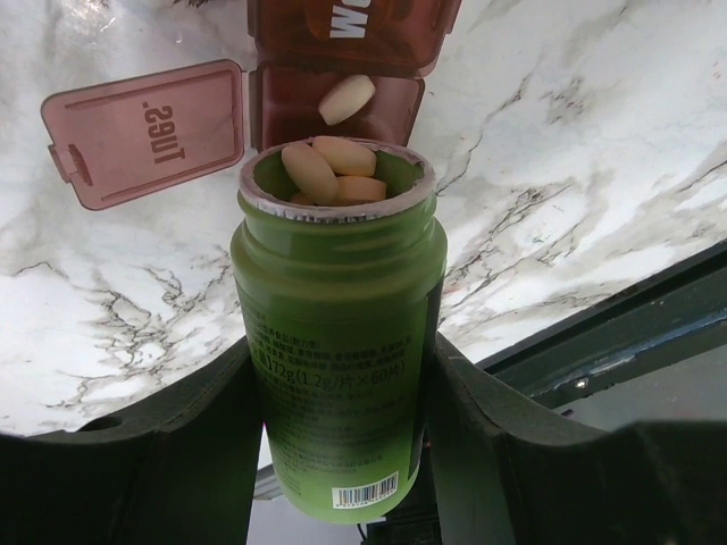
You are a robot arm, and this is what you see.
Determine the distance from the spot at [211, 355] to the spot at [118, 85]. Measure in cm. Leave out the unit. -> 19.0
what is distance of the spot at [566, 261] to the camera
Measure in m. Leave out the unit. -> 0.213
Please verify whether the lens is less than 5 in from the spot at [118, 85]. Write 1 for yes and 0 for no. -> 1
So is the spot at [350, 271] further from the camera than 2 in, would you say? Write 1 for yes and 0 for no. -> 1
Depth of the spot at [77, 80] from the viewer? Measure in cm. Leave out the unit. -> 11.2
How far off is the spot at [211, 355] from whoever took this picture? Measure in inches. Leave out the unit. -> 9.7
